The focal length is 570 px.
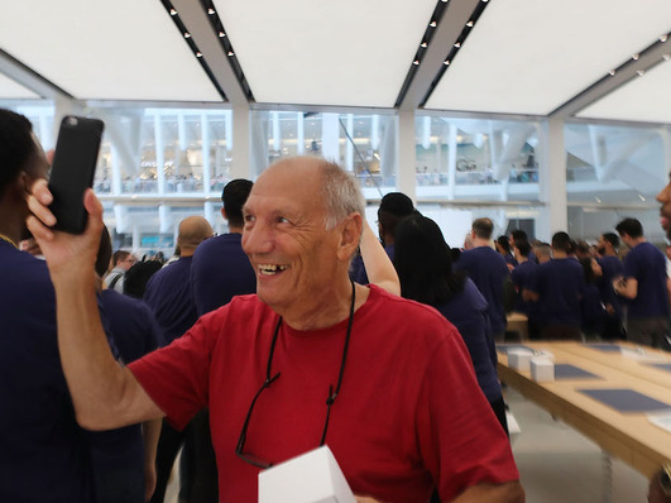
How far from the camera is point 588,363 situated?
386 centimetres

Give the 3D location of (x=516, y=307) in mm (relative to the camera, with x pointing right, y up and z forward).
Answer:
(2498, -779, 8092)

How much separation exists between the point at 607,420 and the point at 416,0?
204 inches

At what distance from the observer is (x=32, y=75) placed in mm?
8689

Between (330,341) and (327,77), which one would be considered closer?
(330,341)

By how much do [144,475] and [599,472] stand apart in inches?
134

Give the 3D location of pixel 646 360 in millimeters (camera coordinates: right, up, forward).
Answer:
(2003, -705, 3806)

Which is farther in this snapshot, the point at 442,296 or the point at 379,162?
the point at 379,162

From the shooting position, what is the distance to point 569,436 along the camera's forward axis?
15.9 feet

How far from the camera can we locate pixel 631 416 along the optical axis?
262cm

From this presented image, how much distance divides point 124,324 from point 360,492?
1.20 m

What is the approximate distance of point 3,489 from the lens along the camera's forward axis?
104 cm

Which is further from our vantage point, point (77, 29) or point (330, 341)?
point (77, 29)

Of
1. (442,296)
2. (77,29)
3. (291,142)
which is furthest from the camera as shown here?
(291,142)

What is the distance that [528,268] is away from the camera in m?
6.15

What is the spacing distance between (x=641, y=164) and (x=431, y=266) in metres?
11.9

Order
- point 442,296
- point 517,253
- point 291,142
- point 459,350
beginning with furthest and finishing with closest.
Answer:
point 291,142 > point 517,253 > point 442,296 > point 459,350

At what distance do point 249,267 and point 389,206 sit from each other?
87cm

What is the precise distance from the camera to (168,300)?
124 inches

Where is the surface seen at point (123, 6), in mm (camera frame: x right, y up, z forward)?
(-2423, 2787, 6420)

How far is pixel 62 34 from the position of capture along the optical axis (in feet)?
23.5

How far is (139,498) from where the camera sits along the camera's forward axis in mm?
1872

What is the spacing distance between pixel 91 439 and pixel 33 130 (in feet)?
2.32
